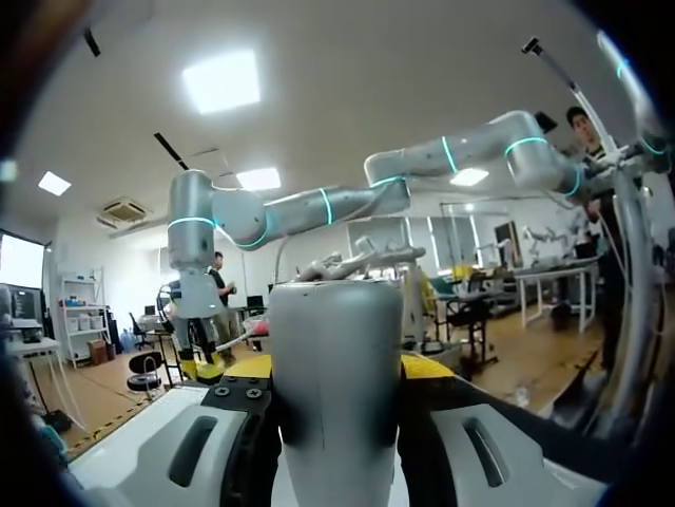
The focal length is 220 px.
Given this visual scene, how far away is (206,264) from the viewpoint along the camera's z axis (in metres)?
0.35

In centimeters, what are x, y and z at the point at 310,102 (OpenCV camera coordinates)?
(-30.2, -149.3, 171.0)

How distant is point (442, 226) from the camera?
15.503 feet

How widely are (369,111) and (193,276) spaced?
7.591ft

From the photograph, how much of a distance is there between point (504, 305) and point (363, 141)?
374.1cm

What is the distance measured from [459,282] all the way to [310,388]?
460.2 cm

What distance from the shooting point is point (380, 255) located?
1.75 metres

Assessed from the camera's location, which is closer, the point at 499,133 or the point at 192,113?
the point at 499,133

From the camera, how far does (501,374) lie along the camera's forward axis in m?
1.36

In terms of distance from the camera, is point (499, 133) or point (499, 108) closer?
point (499, 133)

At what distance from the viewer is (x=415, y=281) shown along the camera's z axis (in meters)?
2.08

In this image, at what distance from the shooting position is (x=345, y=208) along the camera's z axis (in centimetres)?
51.3

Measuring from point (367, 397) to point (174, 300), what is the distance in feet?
1.26

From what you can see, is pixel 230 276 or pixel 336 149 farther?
pixel 230 276

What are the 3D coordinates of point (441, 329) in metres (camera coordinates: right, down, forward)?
(1.377, 0.944, 2.805)

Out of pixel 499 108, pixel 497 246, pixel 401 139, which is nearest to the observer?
pixel 499 108

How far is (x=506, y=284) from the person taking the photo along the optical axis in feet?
11.73

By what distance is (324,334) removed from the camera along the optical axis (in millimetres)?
70

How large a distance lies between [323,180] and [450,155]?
10.379 feet

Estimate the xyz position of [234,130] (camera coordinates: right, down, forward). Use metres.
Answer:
(-1.122, -1.359, 1.835)

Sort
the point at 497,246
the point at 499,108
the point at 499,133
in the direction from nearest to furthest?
the point at 499,133 → the point at 499,108 → the point at 497,246

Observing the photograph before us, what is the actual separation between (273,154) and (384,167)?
2.43 meters

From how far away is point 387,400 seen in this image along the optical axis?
2.81 inches
